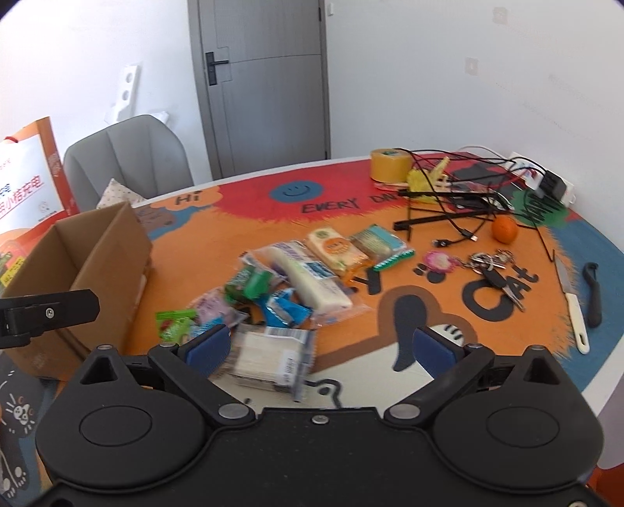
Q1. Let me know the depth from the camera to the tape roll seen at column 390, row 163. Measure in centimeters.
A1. Maybe 50.5 cm.

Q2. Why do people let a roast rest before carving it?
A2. Resting lets the juices settle back into the meat, so less runs out when it's cut.

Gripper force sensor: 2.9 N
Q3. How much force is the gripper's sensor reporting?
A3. 2.9 N

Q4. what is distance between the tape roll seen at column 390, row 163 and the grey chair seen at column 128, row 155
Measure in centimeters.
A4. Straight line: 88.6 cm.

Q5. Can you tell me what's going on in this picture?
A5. A black gripper with two blue-padded fingers faces a table with a colourful cartoon cover, scattered with packaged items, cables and small objects.

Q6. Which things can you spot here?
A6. I can see a cardboard box, packaged snacks, a roll of tape, tangled cables, keys, a knife, an orange fruit, a grey chair and a door.

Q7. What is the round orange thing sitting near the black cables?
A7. It looks like an orange or similar citrus fruit.

